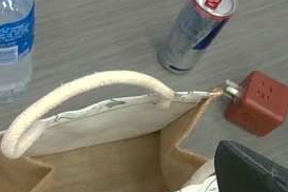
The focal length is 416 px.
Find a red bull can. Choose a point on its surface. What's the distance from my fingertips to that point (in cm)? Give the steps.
Where the fingertips would meet: pixel (95, 149), depth ≈ 14.9 cm
Red bull can: pixel (196, 27), depth ≈ 47.0 cm
Forward = object depth - fingertip depth = 47.0 - 14.9 = 32.1 cm
Right of the fingertips ≈ 10.8 cm
Down from the fingertips ≈ -9.8 cm
Total distance = sqrt(forward^2 + right^2 + down^2) = sqrt(32.1^2 + 10.8^2 + (-9.8)^2) = 35.3 cm
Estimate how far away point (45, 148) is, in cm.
43.0
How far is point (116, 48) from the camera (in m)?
0.564
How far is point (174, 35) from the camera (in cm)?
50.8
